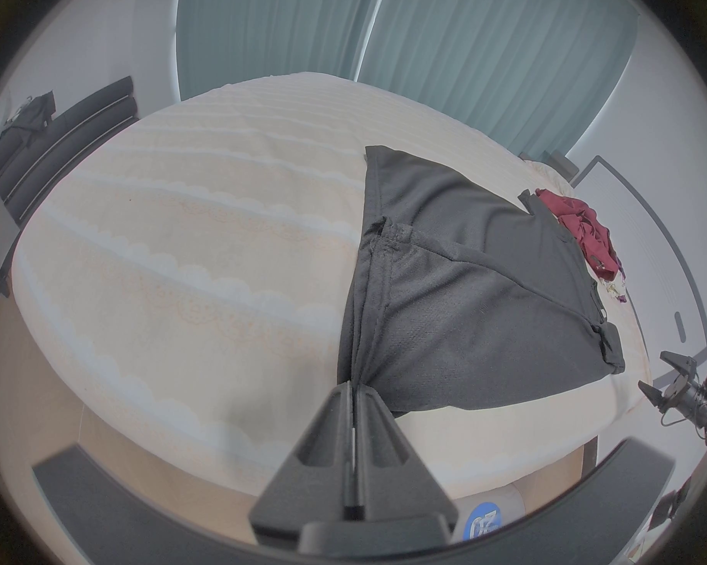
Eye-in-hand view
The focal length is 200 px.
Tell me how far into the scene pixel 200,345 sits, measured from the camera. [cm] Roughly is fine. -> Pixel 200,345 sits about 9 centimeters away.
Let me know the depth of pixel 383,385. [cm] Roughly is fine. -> It's about 10 centimeters away.
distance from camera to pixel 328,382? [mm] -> Maybe 100 millimeters.
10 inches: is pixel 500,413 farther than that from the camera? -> no
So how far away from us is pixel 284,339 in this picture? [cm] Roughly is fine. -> The depth is 11 centimeters.
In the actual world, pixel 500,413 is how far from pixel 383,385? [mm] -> About 99 millimeters.
